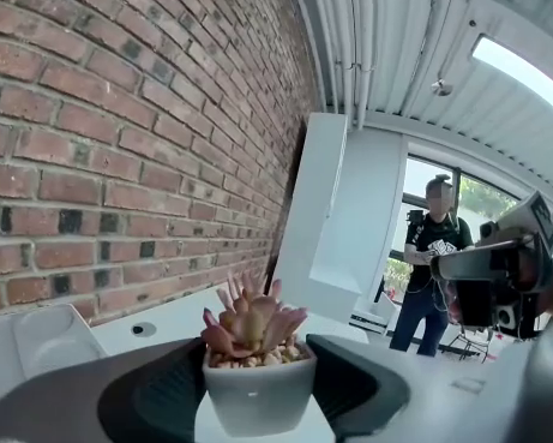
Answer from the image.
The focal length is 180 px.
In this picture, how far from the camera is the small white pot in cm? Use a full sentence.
The small white pot lies at roughly 5.7 centimeters from the camera.
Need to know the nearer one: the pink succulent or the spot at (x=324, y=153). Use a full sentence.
Depth-wise, of the pink succulent and the spot at (x=324, y=153), the nearer is the pink succulent.
